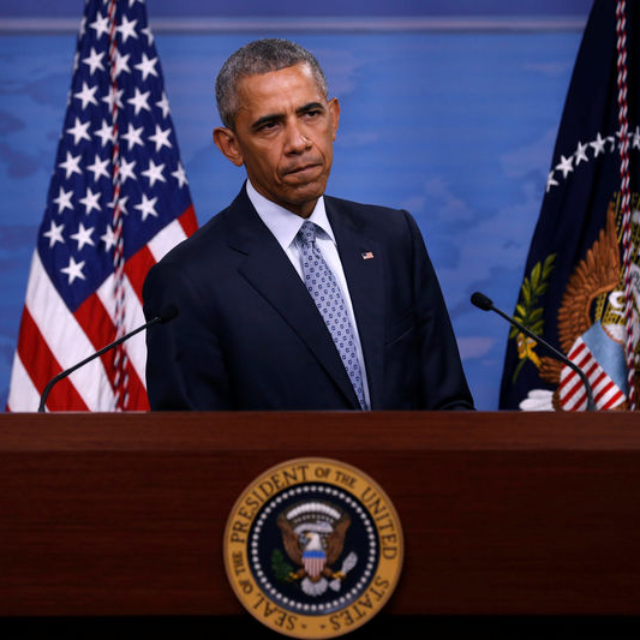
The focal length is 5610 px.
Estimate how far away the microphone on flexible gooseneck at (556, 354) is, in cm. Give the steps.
Opposite edges: (473, 292), (593, 403)
Actual size ≈ 18.9 cm
Size in the image = sqrt((593 - 473)^2 + (403 - 292)^2) = 163 px
Distance = focal length * actual size / size in the image = 5610 * 18.9 / 163 = 650.5 cm
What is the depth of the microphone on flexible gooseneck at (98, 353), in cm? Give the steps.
Opposite edges: (38, 406), (173, 308)
Actual size ≈ 19.2 cm
Size in the image = sqrt((173 - 38)^2 + (406 - 308)^2) = 167 px
Distance = focal length * actual size / size in the image = 5610 * 19.2 / 167 = 645.0 cm
